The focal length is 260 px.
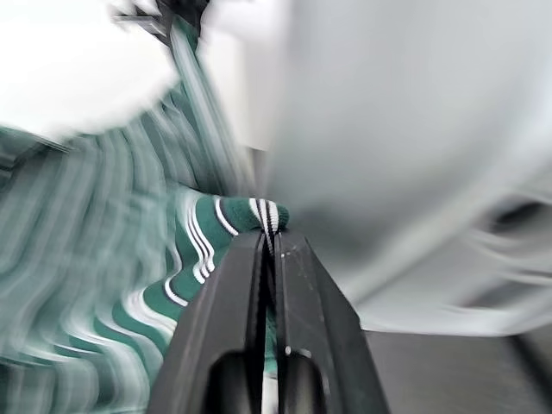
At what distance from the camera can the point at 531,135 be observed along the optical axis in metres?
0.113

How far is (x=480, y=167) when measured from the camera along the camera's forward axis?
0.125 m

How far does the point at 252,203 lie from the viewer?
9.6 centimetres

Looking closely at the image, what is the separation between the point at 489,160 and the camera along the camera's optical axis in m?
0.124

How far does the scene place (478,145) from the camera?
123 millimetres

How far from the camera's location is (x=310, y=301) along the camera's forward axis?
0.060m

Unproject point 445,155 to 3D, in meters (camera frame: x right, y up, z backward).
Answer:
(0.082, 0.032, -0.128)

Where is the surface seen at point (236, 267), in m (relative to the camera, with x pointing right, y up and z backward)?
(-0.011, -0.012, -0.068)

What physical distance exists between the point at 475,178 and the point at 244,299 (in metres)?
0.130

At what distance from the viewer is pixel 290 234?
0.262 feet

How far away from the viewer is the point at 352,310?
0.197 ft

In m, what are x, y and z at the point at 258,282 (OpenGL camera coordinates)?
(-0.005, -0.015, -0.065)

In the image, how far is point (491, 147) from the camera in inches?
4.78
